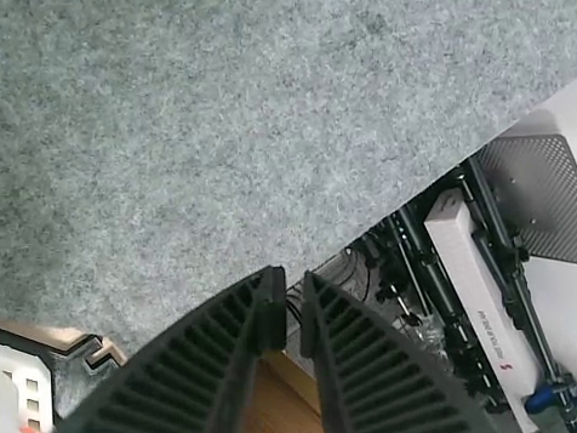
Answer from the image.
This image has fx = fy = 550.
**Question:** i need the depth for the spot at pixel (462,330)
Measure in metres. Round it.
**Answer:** Roughly 1.19 metres.

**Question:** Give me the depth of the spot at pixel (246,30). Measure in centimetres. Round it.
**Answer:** Roughly 28 centimetres.

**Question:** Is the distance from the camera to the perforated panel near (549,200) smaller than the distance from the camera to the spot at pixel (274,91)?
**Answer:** Nope.

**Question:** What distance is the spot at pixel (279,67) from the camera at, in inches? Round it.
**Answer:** Roughly 11 inches.

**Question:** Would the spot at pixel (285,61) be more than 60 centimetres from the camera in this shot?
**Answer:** Nope.

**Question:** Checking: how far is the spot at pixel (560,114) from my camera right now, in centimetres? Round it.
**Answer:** Roughly 83 centimetres.

